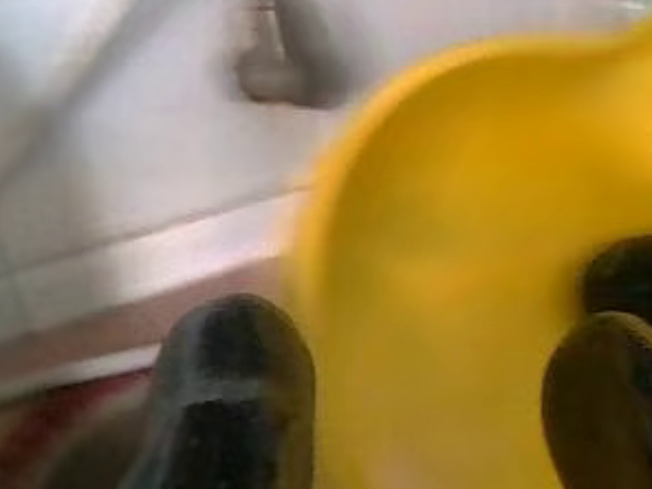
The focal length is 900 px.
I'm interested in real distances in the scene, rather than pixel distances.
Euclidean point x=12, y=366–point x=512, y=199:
35 cm
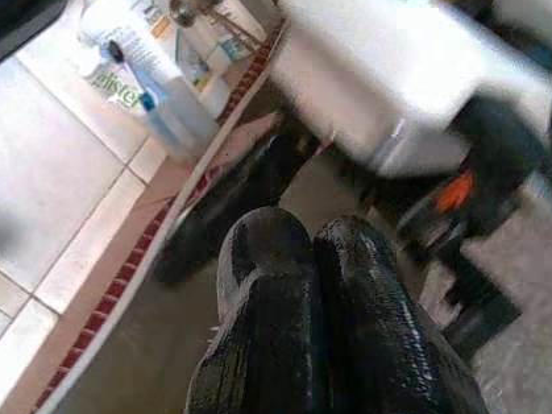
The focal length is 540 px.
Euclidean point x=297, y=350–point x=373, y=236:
3 cm
